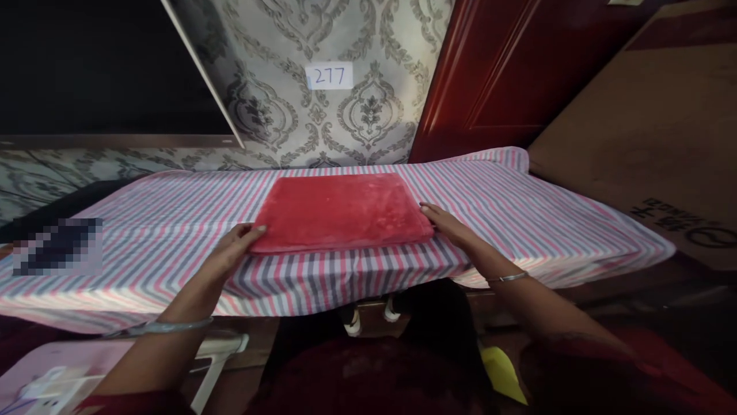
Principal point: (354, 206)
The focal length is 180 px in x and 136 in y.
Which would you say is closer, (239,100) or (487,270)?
(487,270)

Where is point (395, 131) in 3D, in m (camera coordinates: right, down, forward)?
(0.149, -0.366, 0.676)

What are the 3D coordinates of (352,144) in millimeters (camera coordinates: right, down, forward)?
(-9, -314, 699)

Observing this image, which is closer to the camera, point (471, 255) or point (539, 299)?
point (539, 299)

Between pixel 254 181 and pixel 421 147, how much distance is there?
630mm

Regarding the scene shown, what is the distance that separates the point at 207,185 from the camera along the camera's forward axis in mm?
616

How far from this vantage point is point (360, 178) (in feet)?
1.72

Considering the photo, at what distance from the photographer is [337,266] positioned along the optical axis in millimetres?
369

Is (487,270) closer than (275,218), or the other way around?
(487,270)

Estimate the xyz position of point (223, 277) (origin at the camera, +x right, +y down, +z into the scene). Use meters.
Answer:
(-0.204, 0.141, 0.288)

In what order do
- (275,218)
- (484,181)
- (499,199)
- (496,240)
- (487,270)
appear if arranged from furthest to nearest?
1. (484,181)
2. (499,199)
3. (496,240)
4. (275,218)
5. (487,270)

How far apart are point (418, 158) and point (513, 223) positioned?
17.10 inches

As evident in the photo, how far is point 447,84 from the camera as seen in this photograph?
54.1 cm

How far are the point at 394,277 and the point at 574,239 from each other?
46.0 cm

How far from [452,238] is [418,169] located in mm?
471

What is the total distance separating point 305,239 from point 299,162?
0.52m

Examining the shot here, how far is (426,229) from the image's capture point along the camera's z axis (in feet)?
1.17

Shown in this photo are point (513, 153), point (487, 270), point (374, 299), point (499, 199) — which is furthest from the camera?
point (374, 299)

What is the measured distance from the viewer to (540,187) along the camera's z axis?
0.62 m

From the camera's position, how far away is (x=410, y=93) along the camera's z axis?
0.57 meters

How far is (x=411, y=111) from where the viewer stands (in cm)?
61.8

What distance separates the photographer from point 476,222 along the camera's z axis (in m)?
0.48

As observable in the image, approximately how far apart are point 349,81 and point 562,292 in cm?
172.4
